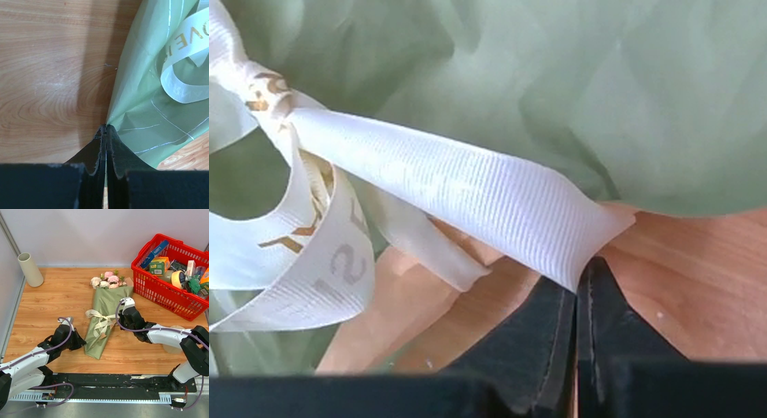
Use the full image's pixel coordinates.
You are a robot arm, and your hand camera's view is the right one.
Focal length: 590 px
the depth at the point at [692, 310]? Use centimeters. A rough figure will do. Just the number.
18
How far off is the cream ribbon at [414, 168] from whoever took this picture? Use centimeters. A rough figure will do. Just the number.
13
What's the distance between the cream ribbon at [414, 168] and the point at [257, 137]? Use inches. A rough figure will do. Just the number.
3
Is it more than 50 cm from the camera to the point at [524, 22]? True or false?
False.
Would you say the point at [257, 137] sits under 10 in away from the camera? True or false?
True.
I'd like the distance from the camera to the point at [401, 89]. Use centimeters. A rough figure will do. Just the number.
21
